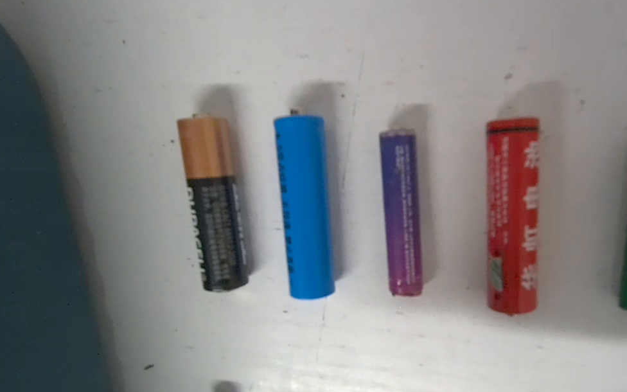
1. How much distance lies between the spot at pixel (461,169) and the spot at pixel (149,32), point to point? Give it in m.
Around 0.101 metres, point to point.
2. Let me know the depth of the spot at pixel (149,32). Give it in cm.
It's 14.7 centimetres away.
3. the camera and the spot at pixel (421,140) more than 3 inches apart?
Yes.
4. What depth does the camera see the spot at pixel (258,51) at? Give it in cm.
The depth is 13.6 centimetres.
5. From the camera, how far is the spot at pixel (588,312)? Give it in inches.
Estimated at 4.4 inches.
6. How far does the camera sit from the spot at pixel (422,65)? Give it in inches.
4.8 inches, roughly.
